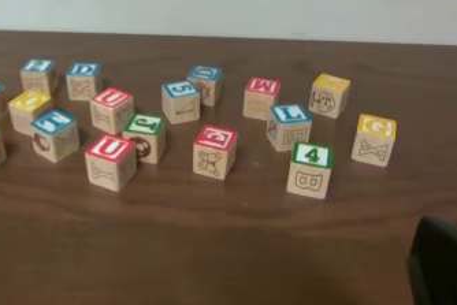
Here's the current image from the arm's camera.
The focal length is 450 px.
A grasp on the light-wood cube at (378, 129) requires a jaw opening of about 2.9 centimeters.
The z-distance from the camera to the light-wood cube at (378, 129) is 37.4 centimeters.
